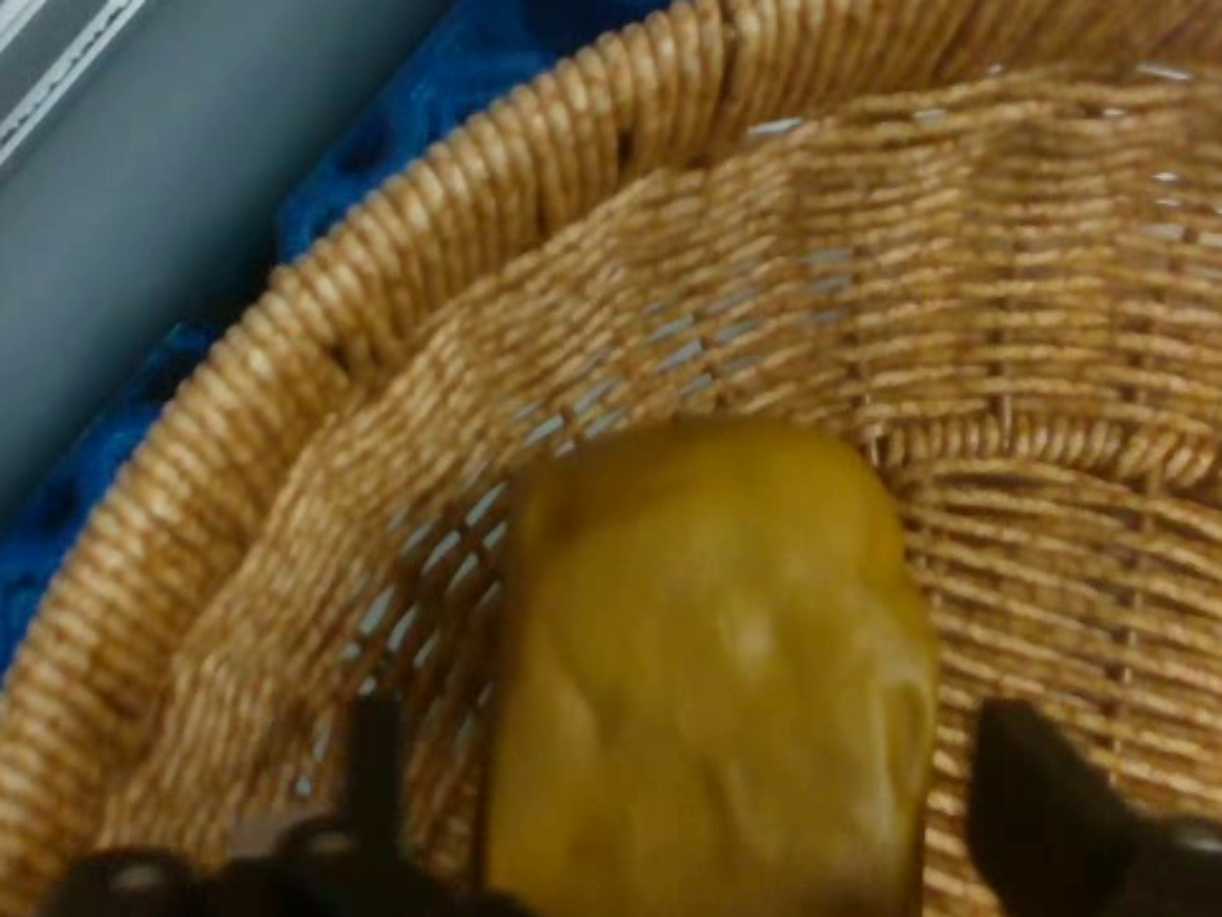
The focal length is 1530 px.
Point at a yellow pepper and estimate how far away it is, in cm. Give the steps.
Pixel: (715, 692)
Endpoints: (497, 690), (935, 720)
Size in pixels = √((935 - 497)² + (720 - 690)²) = 439 px
True size ≈ 5.0 cm
Depth = focal length · true size / size in pixels = 1530 · 5.0 / 439 = 17.4 cm
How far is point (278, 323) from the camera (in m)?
0.17
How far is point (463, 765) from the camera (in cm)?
22.1
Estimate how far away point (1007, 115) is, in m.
0.19
